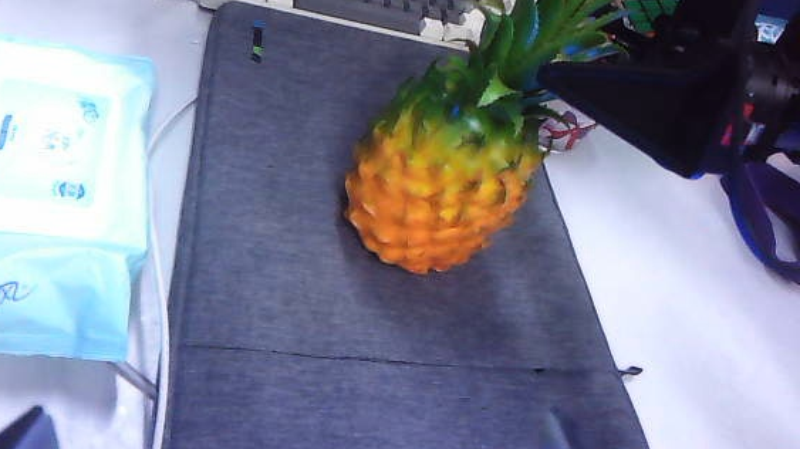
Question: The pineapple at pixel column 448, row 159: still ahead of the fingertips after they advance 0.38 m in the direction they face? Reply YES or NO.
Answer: NO

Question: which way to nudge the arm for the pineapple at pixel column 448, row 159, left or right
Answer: right

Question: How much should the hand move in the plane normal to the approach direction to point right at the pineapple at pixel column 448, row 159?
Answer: 0.055 m to the right / 0.088 m down

